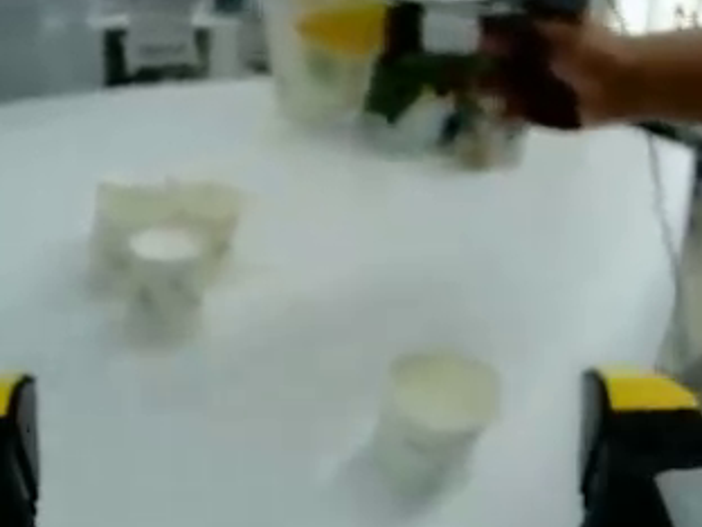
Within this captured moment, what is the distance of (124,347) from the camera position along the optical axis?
0.358 metres

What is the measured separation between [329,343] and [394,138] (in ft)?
2.011

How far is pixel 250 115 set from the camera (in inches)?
38.49

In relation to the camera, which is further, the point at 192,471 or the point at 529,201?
the point at 529,201

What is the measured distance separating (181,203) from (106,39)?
269.3 centimetres

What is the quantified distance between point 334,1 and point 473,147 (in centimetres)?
69.2

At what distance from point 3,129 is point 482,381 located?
0.898 metres

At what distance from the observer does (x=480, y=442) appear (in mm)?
341

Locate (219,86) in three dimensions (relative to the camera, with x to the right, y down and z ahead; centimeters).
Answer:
(-35.0, -46.9, 118.7)

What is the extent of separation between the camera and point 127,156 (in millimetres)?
683

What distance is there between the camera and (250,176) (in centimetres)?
69.5

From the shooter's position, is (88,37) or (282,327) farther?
(88,37)

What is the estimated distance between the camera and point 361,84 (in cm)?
27.8

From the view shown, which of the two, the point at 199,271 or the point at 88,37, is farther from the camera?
the point at 88,37

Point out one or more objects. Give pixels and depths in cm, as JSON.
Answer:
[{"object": "white table", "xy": [196, 456], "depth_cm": 29.0}]

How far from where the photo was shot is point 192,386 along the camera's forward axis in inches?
13.48

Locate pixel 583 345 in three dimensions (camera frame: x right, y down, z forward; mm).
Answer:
(244, 94, 458)

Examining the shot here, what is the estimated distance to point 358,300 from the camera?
1.568ft
